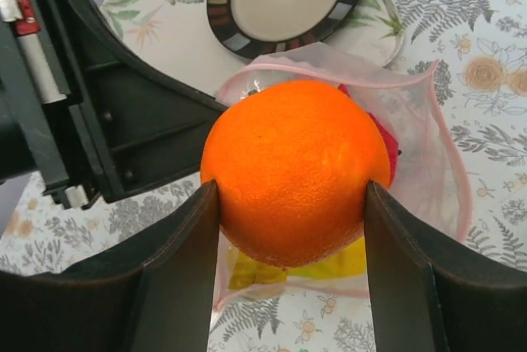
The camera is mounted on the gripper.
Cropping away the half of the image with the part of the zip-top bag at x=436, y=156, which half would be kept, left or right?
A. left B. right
A
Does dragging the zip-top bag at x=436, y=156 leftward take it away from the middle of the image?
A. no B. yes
A
